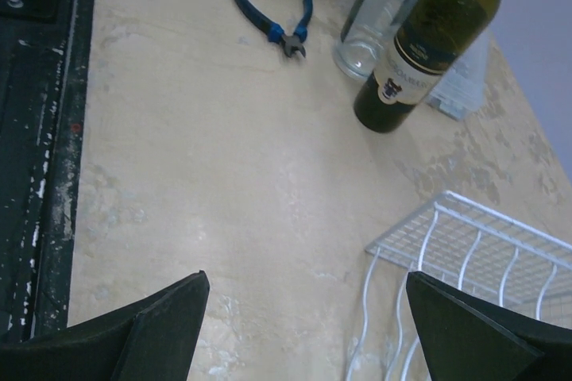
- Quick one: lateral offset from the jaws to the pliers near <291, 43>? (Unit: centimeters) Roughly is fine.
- 2cm left
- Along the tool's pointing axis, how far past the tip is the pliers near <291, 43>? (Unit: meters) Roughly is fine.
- 0.41m
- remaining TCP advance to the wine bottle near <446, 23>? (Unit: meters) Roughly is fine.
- 0.27m
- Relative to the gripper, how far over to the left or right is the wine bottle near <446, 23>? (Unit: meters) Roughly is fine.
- 0.14m right
